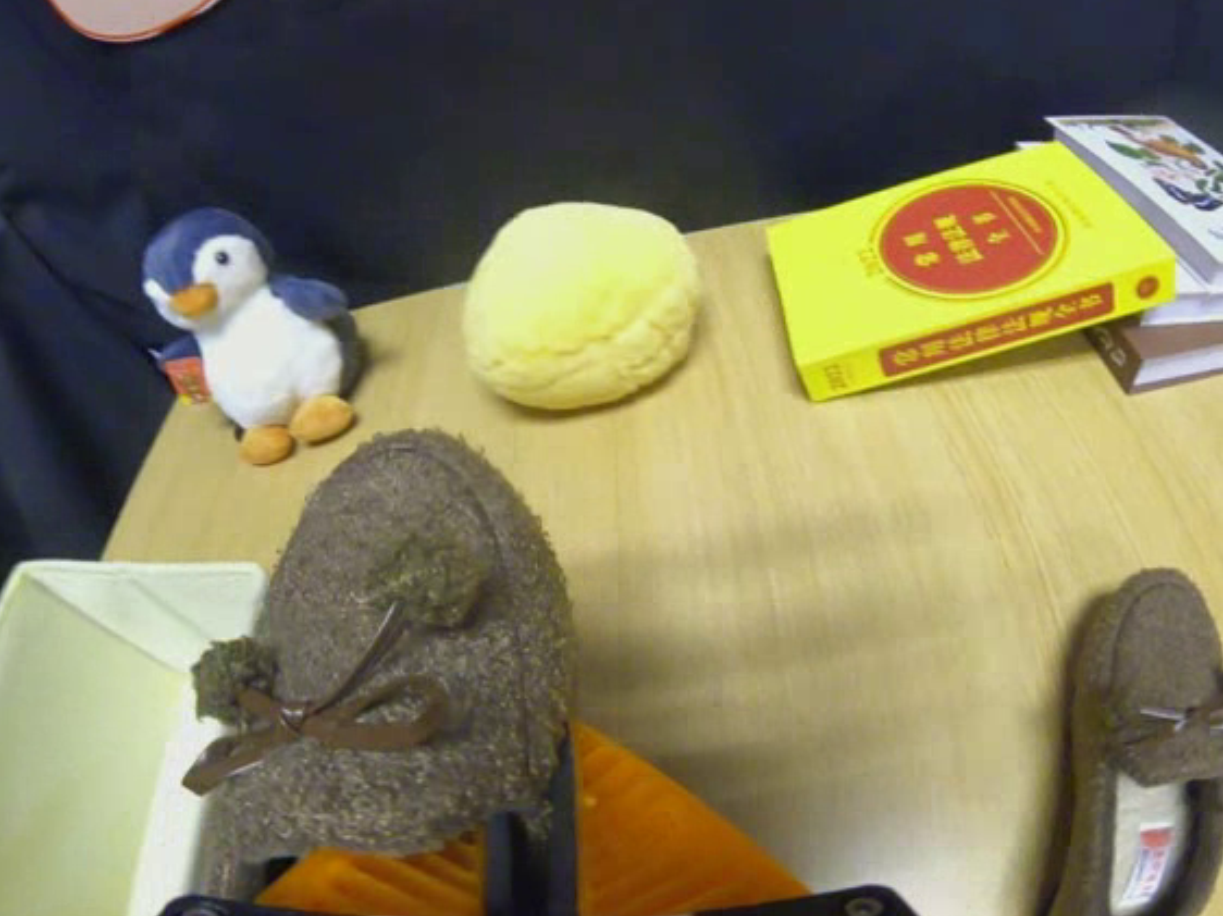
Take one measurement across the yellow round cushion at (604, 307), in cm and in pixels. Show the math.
Actual span ≈ 15.8 cm
Endpoints: (462, 307), (701, 307)
Span in pixels = 701 − 462 = 239 px
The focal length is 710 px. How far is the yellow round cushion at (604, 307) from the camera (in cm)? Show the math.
Distance from the camera = focal length × actual span ÷ span in pixels = 710 × 15.8 ÷ 239 = 46.9 cm
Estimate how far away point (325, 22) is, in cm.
53.4
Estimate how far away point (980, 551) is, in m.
0.336
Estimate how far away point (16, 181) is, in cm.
69.6
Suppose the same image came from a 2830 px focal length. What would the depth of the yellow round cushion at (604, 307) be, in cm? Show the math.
Distance from the camera = focal length × actual span ÷ span in pixels = 2830 × 15.8 ÷ 239 = 187.1 cm
